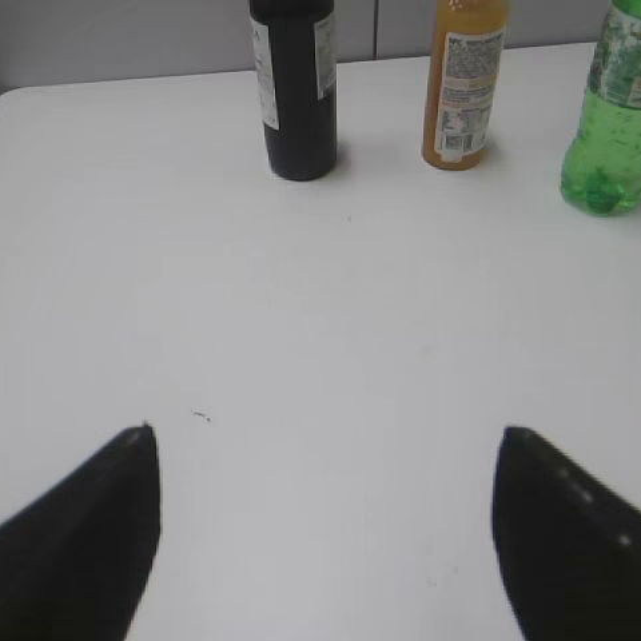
Q: What 3D move, in the hand's own frame, puts the fingertips on the dark wine bottle at (291, 30)? Roughly is fine. Reply in plain English.
A: Expressed in the hand's own frame, the displacement to the dark wine bottle at (291, 30) is 2 cm left, 9 cm up and 38 cm forward.
Q: In the gripper frame, how far must I translate up or down so I'm aligned with the juice bottle at (470, 26)? Roughly is fine. Reply in plain English.
A: Measured in the wrist cam image, the juice bottle at (470, 26)'s vertical distance from the end effector's aim line is 9 cm up.
Q: Does reaching the juice bottle at (470, 26) mean moving the hand left or right? Reply in plain English.
A: The side of the gripper that the juice bottle at (470, 26) is on is the right.
Q: Tell me the distance between the camera and the juice bottle at (470, 26). Roughly is fine. Reply in plain English.
A: The image puts the juice bottle at (470, 26) at a depth of 45 cm.
